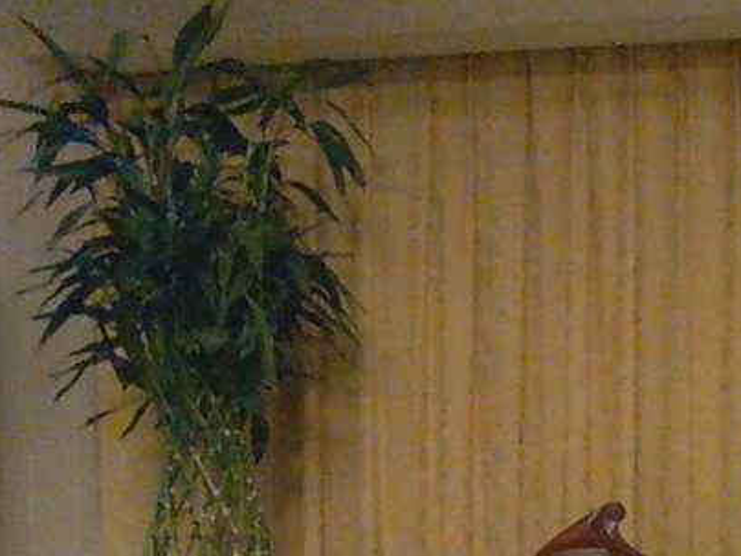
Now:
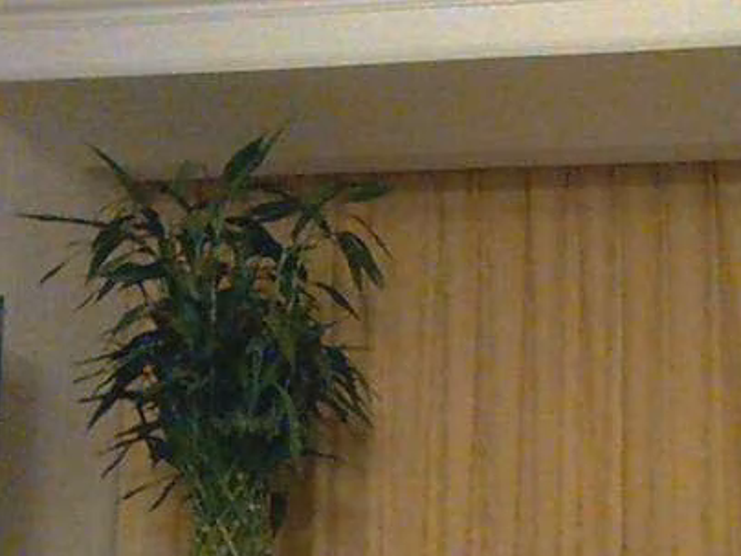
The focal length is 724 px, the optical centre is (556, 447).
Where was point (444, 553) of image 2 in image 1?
[444, 481]
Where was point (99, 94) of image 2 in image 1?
out of view
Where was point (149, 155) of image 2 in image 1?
[99, 38]
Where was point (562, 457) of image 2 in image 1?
[569, 377]
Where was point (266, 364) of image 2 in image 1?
[235, 274]
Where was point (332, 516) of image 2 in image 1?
[324, 443]
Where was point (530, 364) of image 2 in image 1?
[534, 274]
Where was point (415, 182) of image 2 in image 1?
[402, 70]
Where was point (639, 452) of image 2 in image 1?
[653, 370]
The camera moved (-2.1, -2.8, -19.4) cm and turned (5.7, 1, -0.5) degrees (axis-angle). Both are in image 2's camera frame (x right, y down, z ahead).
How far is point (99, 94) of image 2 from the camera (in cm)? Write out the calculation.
Same point in image 1: out of view, so can't triangulate
Estimated depth ≈ 206.4 cm
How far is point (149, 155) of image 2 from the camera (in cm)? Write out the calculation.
Same point in image 1: (99, 38)
Lens distortion: small
Without the rotation = (99, 38) rotated by (-5.7, -1, 0.5) degrees = (107, 121)
Shift in x = 107 - 149 = -42 px
Pixels from centre = 107 - 556 = -449 px
Depth = (focal length · move right - pixels from centre · move ahead) / shift = (724 · (-2.1) - (-449) · (-19.4)) / (-42) = (-1520.4 - 8710.6) / (-42) = -10231 / (-42) = 243.6 cm
